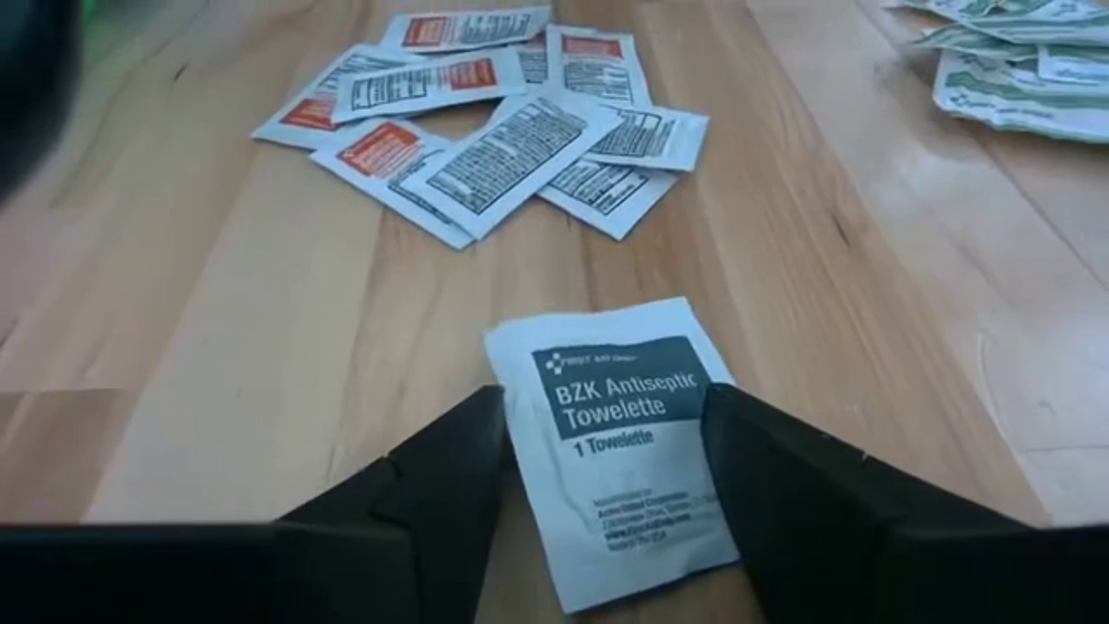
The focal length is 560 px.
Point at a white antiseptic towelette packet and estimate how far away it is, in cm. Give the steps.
Position in the image: (605, 441)
Opposite edges: (595, 313), (669, 582)
Size in the image = sqrt((669 - 595)^2 + (582 - 313)^2) = 279 px
Real size ≈ 5.7 cm
Depth = focal length * real size / size in the image = 560 * 5.7 / 279 = 11.4 cm
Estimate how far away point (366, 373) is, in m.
0.123
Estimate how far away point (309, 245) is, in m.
0.145
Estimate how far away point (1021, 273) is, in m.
0.137
